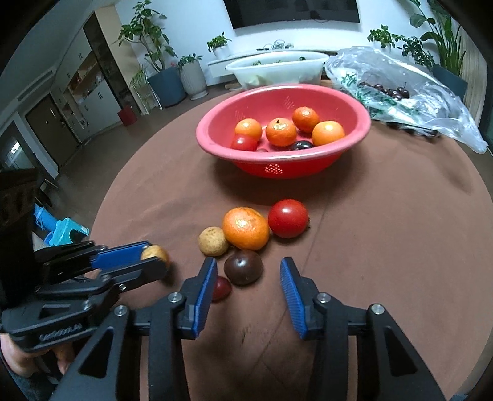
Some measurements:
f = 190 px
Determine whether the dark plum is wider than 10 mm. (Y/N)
Y

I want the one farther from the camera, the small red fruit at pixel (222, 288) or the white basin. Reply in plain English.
The white basin is deeper.

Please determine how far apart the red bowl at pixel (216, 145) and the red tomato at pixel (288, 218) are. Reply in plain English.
Straight line: 90 mm.

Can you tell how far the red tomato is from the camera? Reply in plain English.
It's roughly 135 mm from the lens.

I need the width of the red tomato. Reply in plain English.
About 31 mm across.

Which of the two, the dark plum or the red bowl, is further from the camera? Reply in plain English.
The farther one is the red bowl.

